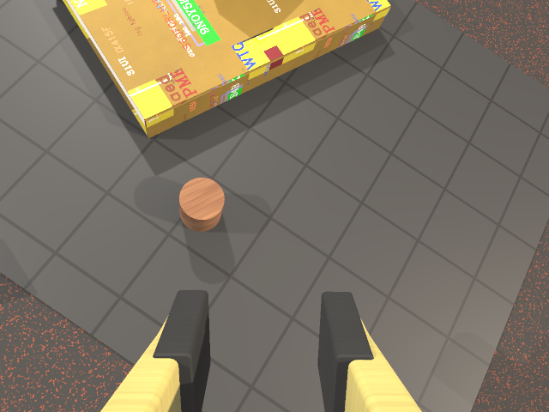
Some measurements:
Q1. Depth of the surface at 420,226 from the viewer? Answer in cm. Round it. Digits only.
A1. 29

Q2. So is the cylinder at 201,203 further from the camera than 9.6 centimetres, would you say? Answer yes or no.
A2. Yes

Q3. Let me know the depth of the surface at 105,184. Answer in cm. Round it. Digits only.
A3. 26

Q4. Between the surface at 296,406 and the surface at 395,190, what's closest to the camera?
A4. surface at 296,406

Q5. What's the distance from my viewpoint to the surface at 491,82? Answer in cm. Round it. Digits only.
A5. 33

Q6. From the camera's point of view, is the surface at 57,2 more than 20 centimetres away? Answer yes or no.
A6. Yes

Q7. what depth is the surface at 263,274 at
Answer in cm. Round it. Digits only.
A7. 26

